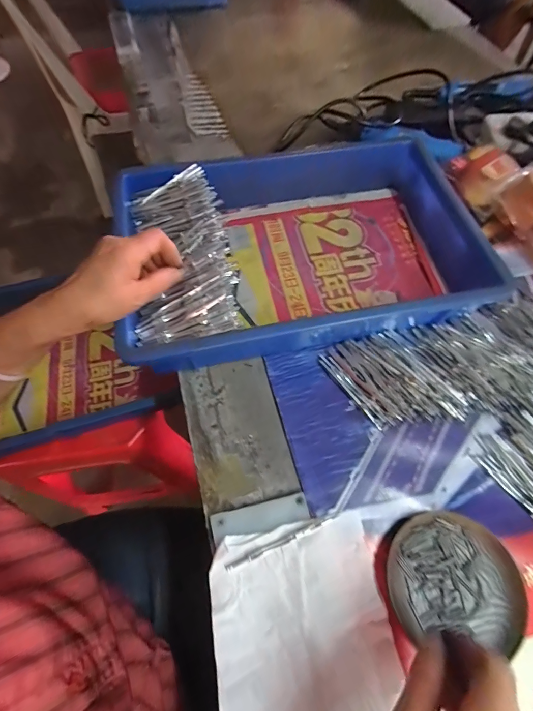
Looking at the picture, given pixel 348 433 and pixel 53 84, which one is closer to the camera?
pixel 348 433

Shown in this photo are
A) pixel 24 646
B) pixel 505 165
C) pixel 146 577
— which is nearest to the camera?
pixel 24 646

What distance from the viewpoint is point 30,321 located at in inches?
11.85

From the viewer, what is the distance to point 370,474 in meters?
0.349

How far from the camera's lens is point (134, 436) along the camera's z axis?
0.546m

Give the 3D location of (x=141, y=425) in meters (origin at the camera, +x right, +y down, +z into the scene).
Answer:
(-0.208, 0.117, 0.555)

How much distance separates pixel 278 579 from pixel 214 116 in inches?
30.60

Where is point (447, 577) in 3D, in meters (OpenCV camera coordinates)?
(0.166, 0.203, 0.306)

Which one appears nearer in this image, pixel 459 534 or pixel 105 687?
pixel 105 687

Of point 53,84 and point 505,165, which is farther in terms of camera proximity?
point 53,84

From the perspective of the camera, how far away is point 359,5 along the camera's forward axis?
0.910 metres

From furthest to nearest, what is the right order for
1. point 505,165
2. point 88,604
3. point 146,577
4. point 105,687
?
1. point 505,165
2. point 146,577
3. point 88,604
4. point 105,687

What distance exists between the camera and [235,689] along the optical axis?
26.5 cm

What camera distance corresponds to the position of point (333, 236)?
1.633 feet

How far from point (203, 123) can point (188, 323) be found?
0.509m

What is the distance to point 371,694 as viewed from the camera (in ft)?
0.873

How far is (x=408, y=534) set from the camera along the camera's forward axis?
31.6 centimetres

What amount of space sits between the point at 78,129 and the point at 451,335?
52.71 inches

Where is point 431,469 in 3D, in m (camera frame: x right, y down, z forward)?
(0.174, 0.120, 0.353)

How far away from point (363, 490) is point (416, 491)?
5.5 cm

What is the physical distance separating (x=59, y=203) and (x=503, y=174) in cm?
165.9

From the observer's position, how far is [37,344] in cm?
30.7

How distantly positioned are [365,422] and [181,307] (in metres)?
0.238
